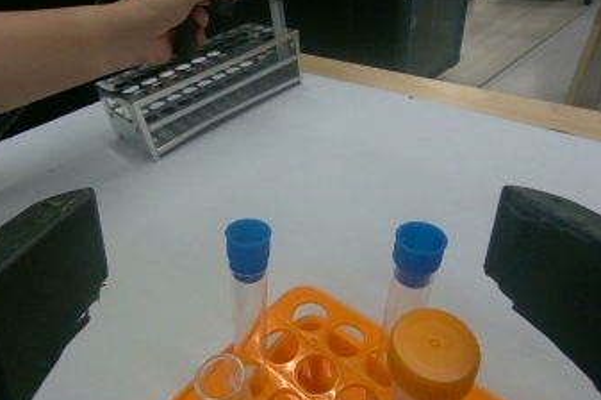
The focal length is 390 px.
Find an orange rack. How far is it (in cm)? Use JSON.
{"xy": [327, 381], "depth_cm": 17.7}
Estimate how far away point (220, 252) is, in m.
0.313
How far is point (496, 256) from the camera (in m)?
0.084
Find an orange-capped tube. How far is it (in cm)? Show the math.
Location: (434, 349)
Opposite edges: (389, 363), (478, 363)
Size in pixels = 478 − 389 = 89 px
Real size ≈ 2.0 cm
Depth = focal length × real size / size in pixels = 390 × 2.0 / 89 = 8.8 cm
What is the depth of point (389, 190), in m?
0.343
